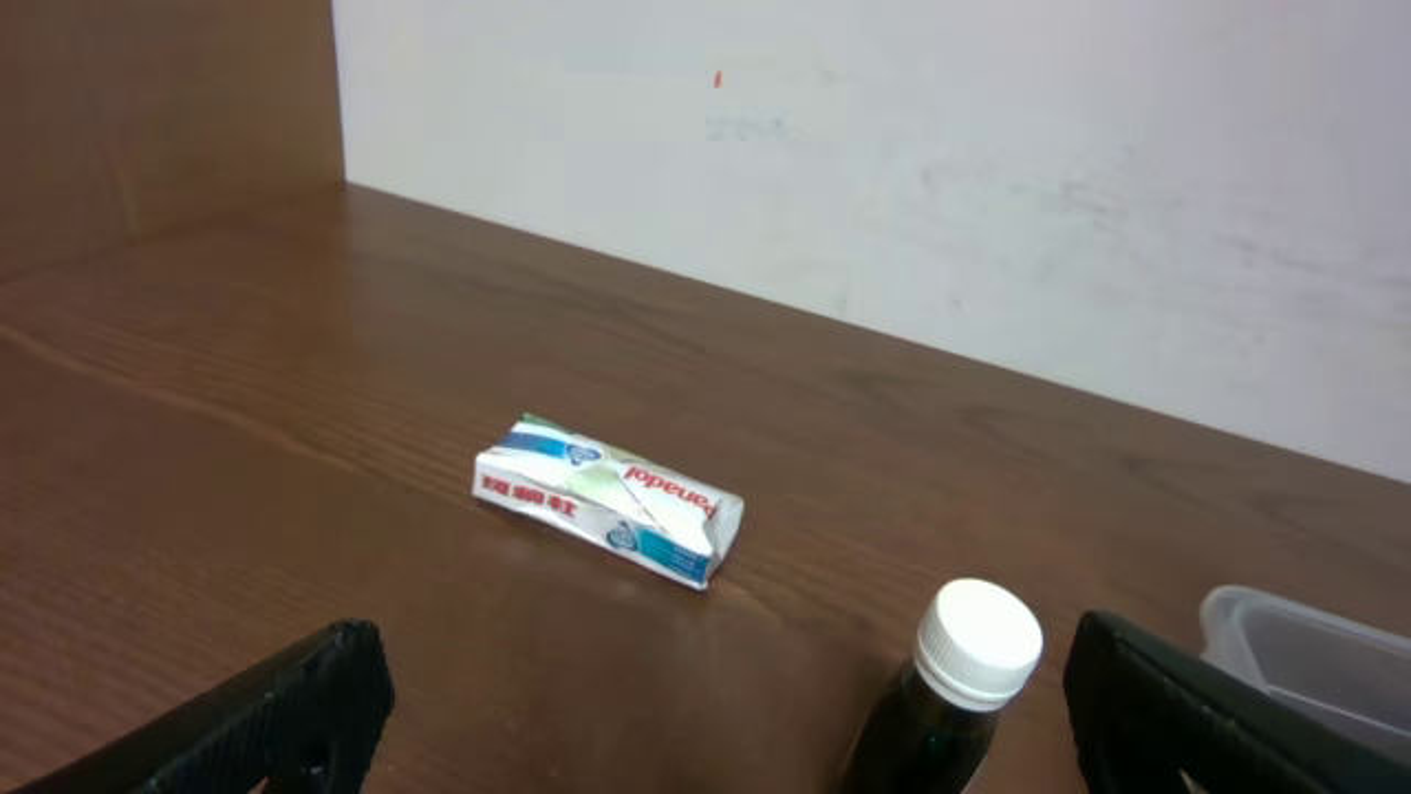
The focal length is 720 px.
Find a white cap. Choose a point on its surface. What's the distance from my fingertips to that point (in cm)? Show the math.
Where the fingertips would meet: pixel (704, 652), depth ~ 9.5 cm
White cap: pixel (977, 636), depth ~ 18.3 cm
Ahead = object depth - fingertip depth = 18.3 - 9.5 = 8.8 cm
Right of the fingertips ~ 6.9 cm
Down from the fingertips ~ 2.7 cm
Straight-line distance = sqrt(ahead**2 + right**2 + down**2) = sqrt(8.8**2 + 6.9**2 + 2.7**2) = 11.5 cm
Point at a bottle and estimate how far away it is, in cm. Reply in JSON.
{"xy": [929, 728], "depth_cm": 19.1}
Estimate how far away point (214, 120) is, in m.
0.546
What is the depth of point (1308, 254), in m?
0.490
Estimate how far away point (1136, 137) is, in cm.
48.7
